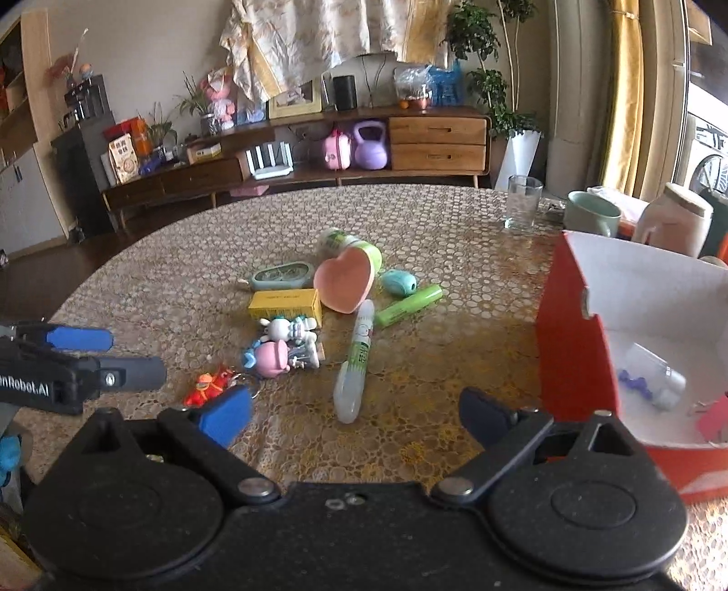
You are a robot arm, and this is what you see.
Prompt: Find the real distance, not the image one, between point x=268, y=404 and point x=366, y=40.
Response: Roughly 1840 mm.

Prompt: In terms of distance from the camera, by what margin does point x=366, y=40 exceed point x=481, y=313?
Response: I'd say 1012 mm.

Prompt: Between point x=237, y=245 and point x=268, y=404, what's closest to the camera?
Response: The closer one is point x=268, y=404.

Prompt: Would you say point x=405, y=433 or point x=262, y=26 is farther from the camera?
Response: Point x=262, y=26 is further.

